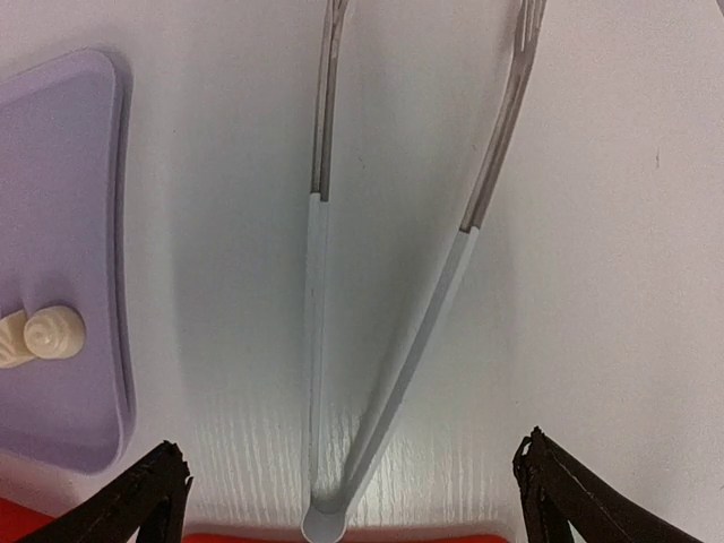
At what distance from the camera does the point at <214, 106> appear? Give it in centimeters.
16.1 cm.
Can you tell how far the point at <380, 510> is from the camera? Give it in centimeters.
16.2 cm.
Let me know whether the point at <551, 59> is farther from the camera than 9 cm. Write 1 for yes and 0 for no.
1
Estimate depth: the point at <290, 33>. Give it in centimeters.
16.1 cm.
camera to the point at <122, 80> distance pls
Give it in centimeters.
16.0 cm.
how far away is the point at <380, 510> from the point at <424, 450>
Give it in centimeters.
3.8 cm.
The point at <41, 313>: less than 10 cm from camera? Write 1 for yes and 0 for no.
0
